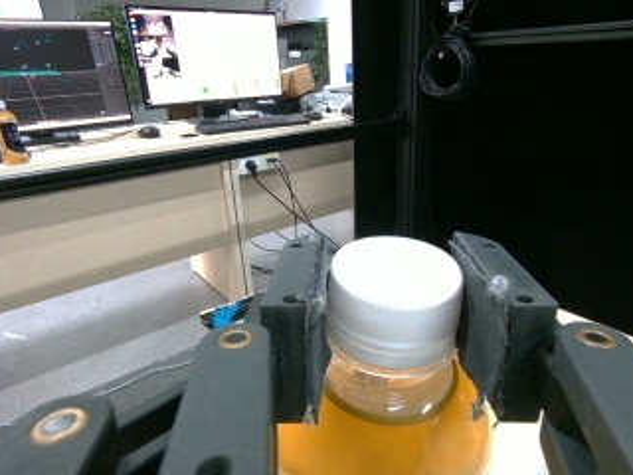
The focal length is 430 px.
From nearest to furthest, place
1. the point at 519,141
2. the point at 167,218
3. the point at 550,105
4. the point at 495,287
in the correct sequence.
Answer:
the point at 495,287 → the point at 550,105 → the point at 519,141 → the point at 167,218

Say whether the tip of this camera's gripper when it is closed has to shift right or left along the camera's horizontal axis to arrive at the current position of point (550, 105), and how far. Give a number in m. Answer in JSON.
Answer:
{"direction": "right", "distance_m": 0.600}

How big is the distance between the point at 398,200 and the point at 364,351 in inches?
58.12

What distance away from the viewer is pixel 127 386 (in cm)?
147.8

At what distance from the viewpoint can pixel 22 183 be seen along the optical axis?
831mm

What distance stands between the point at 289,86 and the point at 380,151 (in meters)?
0.771

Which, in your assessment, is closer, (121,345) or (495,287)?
(495,287)

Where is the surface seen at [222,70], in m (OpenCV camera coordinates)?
(-0.375, -0.674, 1.759)

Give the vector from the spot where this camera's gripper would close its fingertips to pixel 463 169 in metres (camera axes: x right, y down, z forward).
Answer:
(0.457, -0.227, 1.239)

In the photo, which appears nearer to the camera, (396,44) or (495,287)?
(495,287)

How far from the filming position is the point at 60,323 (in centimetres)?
185.8

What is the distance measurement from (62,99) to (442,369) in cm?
179.5

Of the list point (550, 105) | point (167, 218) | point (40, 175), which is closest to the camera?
point (40, 175)

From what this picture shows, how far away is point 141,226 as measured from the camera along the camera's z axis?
4.812 ft

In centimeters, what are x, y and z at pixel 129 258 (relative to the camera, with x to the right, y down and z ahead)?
(-61.7, 6.9, 147.7)

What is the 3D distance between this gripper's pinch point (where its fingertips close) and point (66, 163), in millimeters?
999

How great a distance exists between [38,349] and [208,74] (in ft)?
4.063

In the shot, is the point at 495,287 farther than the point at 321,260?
No

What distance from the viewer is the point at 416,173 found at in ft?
4.671

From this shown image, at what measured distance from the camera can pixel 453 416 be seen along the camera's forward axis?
0.082m

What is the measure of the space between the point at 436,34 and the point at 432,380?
4.484 feet

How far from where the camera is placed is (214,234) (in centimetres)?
163.4

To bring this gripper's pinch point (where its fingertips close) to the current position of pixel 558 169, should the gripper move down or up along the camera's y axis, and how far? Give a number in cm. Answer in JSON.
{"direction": "up", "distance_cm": 19.2}

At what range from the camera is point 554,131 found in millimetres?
1092

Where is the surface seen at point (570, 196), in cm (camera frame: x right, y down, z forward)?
(68.7, -11.0, 110.2)

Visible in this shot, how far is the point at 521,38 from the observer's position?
1083 mm
